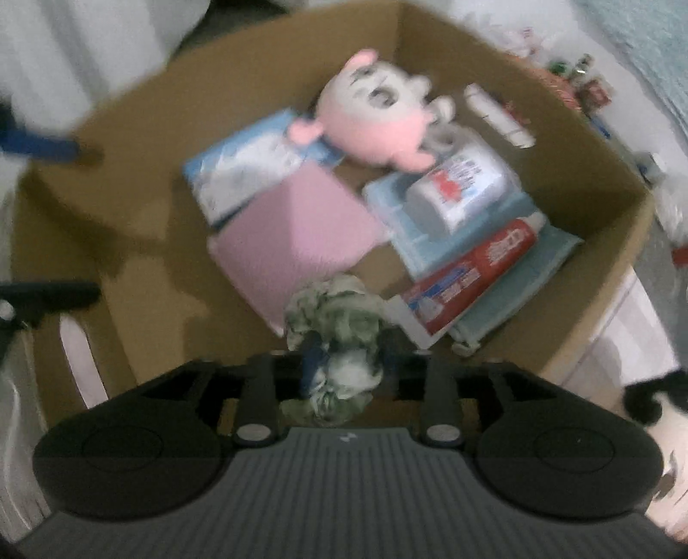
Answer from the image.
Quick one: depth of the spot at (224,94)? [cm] 20.8
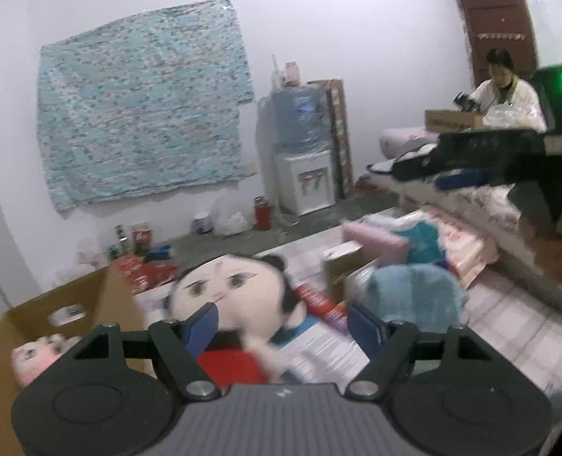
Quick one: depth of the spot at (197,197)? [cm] 168.3
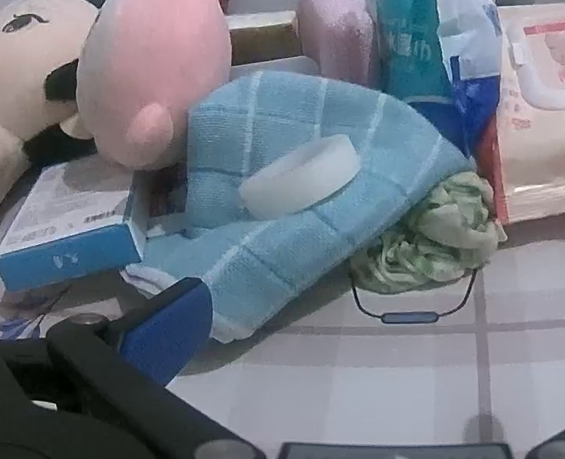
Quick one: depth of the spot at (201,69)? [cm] 29.1
